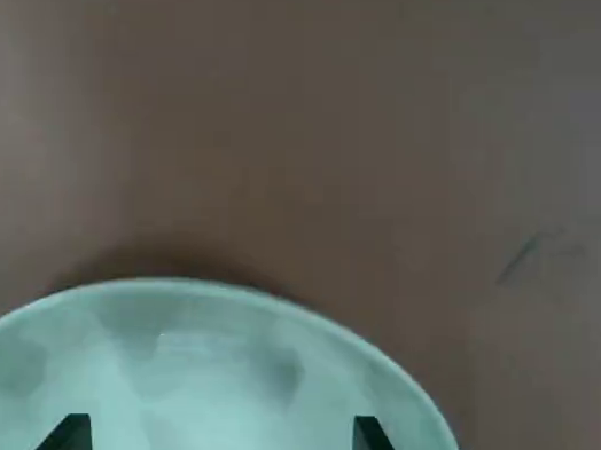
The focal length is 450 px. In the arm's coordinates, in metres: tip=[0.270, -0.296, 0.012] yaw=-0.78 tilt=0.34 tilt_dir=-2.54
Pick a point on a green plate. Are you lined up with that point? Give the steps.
Green plate: at (213, 387)
Where the gripper would land: (230, 387)
Error right in the picture ≈ -0.007 m
Error up in the picture ≈ 0.000 m
Picture right, in the arm's axes = (cos(yaw), sin(yaw)) = (cos(-0.78), sin(-0.78)) = (0.711, -0.703)
Picture up, in the arm's axes = (-sin(yaw), cos(yaw)) = (0.703, 0.711)
Move = error right × picture right + error up × picture up = -0.007 × (0.711, -0.703) + 0.000 × (0.703, 0.711) = (-0.005, 0.005) m
Target = tip + move = (0.270, -0.296) + (-0.005, 0.005) = (0.265, -0.291) m
Distance to move = √((-0.005)² + 0.005²) = 0.007 m
Lined up (within 0.02 m)? 0.007 < 0.02, so yes
